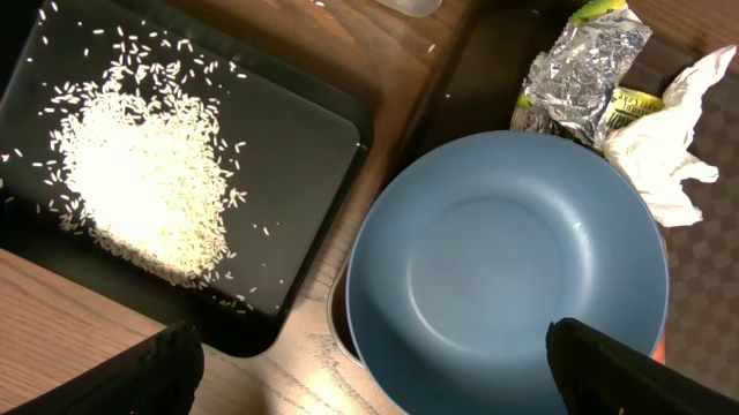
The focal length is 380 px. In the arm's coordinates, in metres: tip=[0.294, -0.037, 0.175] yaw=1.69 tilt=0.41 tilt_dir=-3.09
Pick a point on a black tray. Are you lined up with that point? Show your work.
Black tray: pixel (301, 122)
Where the gripper would land: (364, 252)
Gap right in the image ~ -0.046 m
Gap up in the image ~ 0.087 m
Image right, in the arm's axes = (cos(yaw), sin(yaw)) = (cos(1.69), sin(1.69)) = (-0.119, 0.993)
Image up, in the arm's axes = (-sin(yaw), cos(yaw)) = (-0.993, -0.119)
Move = gap right * image right + gap up * image up = -0.046 * (-0.119, 0.993) + 0.087 * (-0.993, -0.119) = (-0.081, -0.056) m
Goal = tip + move = (0.294, -0.037) + (-0.081, -0.056) = (0.213, -0.093) m
Distance to move = sqrt((-0.081)**2 + (-0.056)**2) = 0.098 m
Lined up (within 0.02 m)? 0.098 >= 0.02, so no
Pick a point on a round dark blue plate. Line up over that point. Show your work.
Round dark blue plate: pixel (509, 243)
Where the gripper would land: (364, 252)
Gap right in the image ~ 0.108 m
Gap up in the image ~ 0.000 m
Image right, in the arm's axes = (cos(yaw), sin(yaw)) = (cos(1.69), sin(1.69)) = (-0.119, 0.993)
Image up, in the arm's axes = (-sin(yaw), cos(yaw)) = (-0.993, -0.119)
Move = gap right * image right + gap up * image up = 0.108 * (-0.119, 0.993) + 0.000 * (-0.993, -0.119) = (-0.013, 0.107) m
Goal = tip + move = (0.294, -0.037) + (-0.013, 0.107) = (0.281, 0.070) m
Distance to move = sqrt((-0.013)**2 + 0.107**2) = 0.108 m
Lined up already (within 0.02 m)? 0.108 >= 0.02, so no
